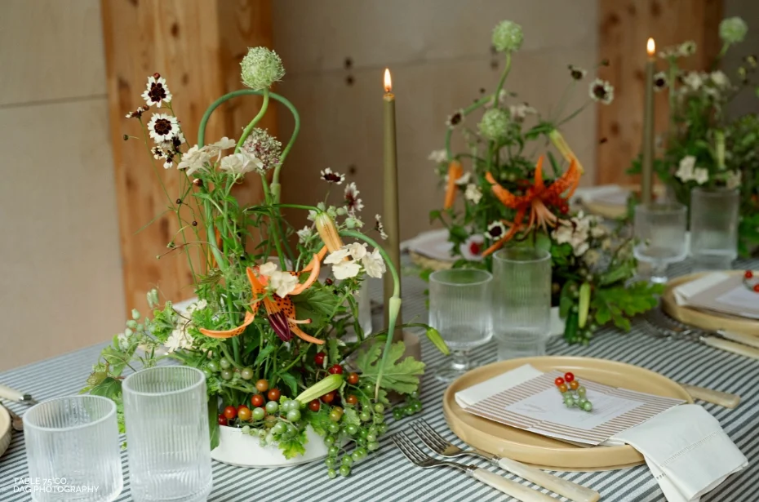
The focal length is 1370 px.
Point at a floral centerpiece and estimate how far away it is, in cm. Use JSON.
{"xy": [267, 295], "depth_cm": 129.0}
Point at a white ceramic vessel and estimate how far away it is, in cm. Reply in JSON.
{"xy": [260, 454], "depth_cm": 135.5}
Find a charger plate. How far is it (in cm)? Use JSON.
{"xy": [543, 444], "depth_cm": 137.7}
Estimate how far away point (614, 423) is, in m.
1.40
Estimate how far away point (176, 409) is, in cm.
122.4
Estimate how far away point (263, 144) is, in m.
1.35
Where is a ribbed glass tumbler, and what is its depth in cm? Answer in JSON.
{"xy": [521, 301], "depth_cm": 160.8}
